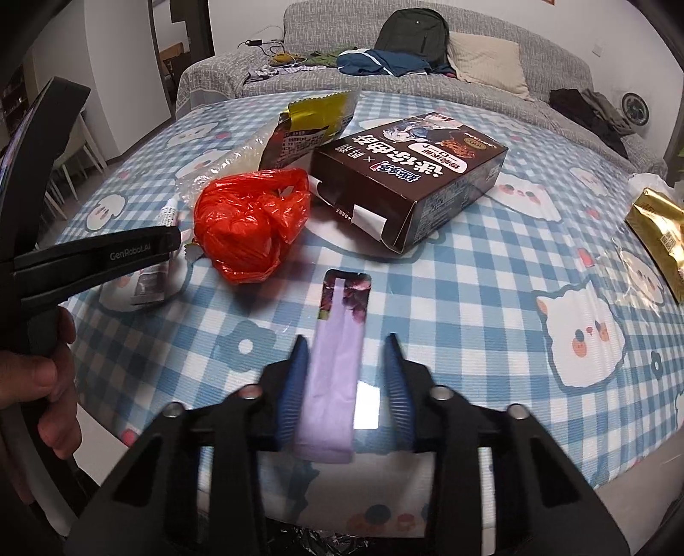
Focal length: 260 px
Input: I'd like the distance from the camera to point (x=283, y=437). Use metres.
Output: 0.068
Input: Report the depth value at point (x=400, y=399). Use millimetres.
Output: 85
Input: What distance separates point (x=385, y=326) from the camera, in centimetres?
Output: 13.8
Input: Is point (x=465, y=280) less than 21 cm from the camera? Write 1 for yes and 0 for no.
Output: 1
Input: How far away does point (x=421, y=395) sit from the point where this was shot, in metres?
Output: 0.079
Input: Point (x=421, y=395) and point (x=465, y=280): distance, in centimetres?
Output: 9.8
